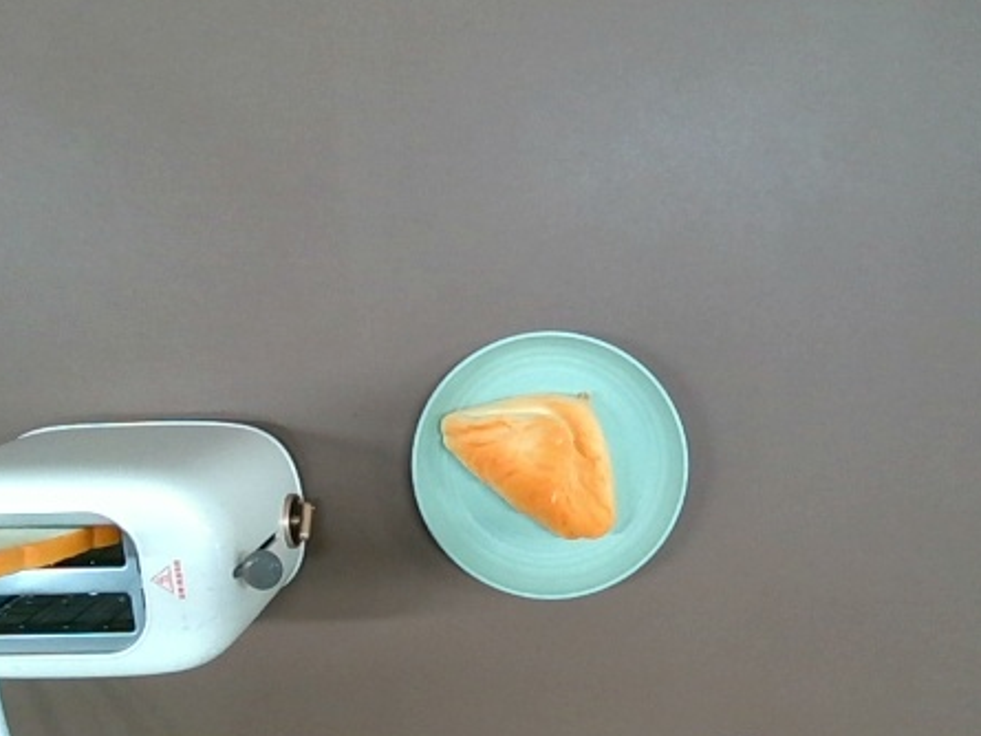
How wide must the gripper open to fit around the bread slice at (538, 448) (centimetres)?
About 9.1 cm, judging by the image.
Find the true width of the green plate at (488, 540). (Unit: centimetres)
Best guess: 19.9 cm.
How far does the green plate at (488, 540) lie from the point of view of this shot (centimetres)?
It's 64.6 cm away.
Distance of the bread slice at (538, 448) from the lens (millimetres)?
The bread slice at (538, 448) sits about 588 mm away.
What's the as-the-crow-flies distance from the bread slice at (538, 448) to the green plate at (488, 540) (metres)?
Around 0.099 m, point to point.
